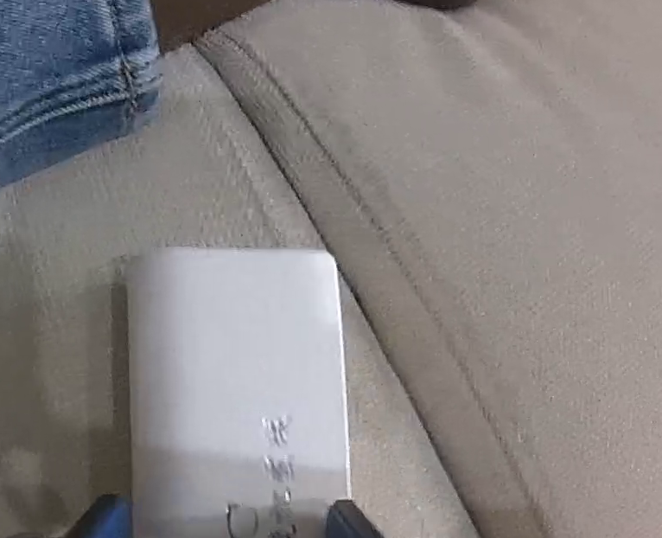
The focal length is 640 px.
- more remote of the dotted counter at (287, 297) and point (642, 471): can't see any dotted counter
- pixel of the sofa seat: (9, 368)
- point (479, 312) z distance from camera (mm): 239
- pixel of the long white box: (230, 366)
